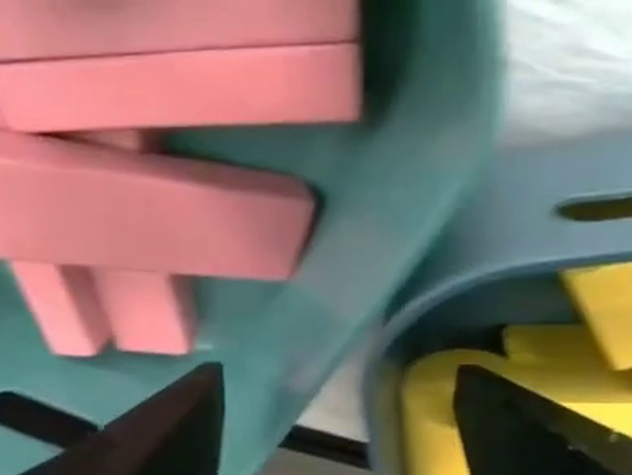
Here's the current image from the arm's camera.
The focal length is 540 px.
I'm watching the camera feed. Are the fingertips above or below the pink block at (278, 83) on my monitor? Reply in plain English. In the image, the fingertips are below the pink block at (278, 83).
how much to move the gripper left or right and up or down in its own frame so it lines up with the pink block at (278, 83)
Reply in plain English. The sideways and vertical offset from the gripper's axis to the pink block at (278, 83) is 1.4 centimeters left and 5.8 centimeters up.
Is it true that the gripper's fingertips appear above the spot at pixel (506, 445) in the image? Yep.
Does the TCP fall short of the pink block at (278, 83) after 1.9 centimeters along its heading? Nope
